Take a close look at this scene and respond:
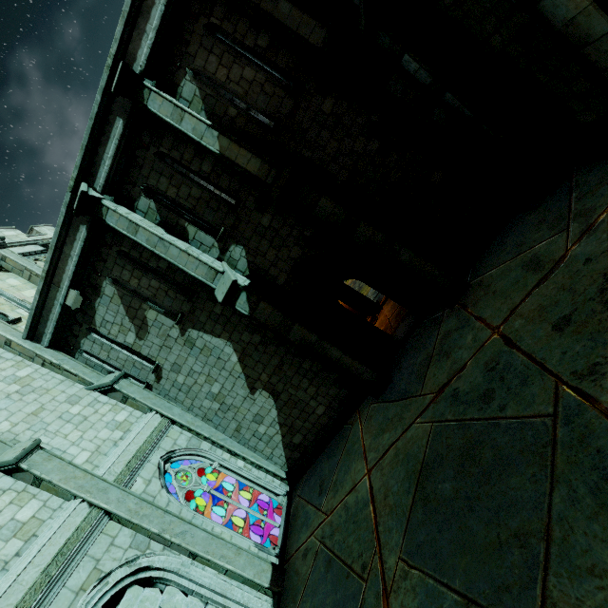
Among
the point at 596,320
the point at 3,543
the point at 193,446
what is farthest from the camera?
the point at 193,446

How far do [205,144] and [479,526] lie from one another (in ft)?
30.4

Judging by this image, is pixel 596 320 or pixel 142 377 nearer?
pixel 596 320

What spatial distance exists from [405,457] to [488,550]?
2.40 metres

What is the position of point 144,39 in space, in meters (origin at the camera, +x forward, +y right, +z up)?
(7.31, -3.83, 6.36)

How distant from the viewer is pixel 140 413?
1016cm

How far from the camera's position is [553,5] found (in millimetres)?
3426

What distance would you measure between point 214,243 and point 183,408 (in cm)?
592

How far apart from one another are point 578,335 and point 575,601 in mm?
3081

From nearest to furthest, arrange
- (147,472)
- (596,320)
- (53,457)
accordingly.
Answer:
(596,320) < (53,457) < (147,472)

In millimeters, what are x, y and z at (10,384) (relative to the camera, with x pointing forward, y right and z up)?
(9008, -8684, -2379)

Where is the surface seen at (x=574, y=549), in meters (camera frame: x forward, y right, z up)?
(3.14, 2.79, -2.54)

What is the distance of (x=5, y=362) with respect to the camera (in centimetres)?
952

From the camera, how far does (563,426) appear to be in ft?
12.7

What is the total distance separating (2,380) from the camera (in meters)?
9.00

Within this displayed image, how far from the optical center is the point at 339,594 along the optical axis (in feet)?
19.1

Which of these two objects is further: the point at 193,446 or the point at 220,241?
the point at 193,446

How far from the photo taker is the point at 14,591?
18.0ft

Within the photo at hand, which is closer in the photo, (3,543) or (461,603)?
(461,603)

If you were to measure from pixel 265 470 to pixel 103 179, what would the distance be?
10.4m

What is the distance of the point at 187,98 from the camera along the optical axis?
7812 millimetres

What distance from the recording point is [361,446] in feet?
26.3

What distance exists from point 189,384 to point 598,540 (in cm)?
1006
